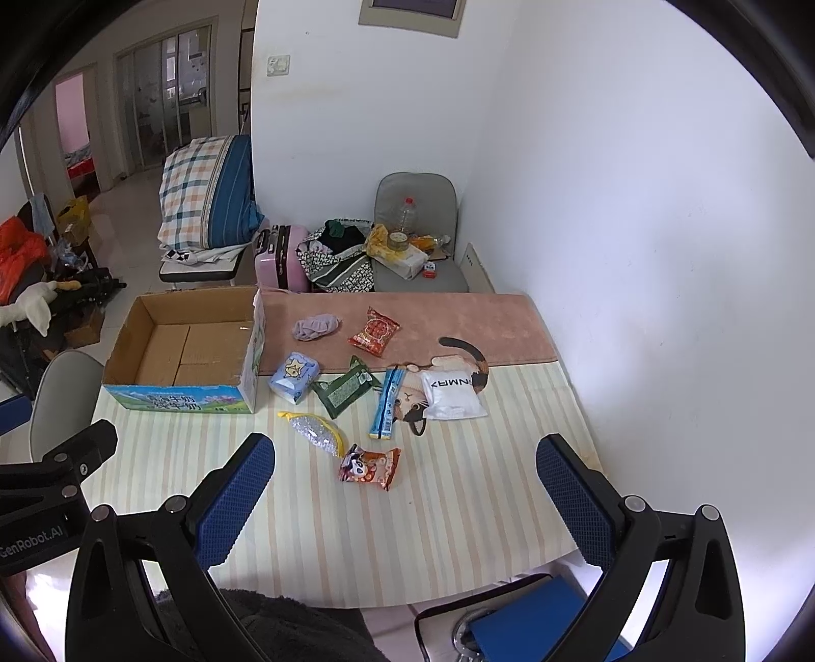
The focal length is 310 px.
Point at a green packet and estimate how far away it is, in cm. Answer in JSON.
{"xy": [345, 387], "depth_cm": 59.7}
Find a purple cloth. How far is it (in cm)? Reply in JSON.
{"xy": [316, 325], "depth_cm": 67.3}
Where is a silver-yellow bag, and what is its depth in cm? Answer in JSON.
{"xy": [316, 430], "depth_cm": 53.5}
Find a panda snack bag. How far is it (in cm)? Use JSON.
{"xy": [369, 466], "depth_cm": 50.1}
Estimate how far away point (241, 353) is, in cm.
63.4
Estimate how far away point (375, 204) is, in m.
1.358
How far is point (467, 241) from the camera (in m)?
1.384
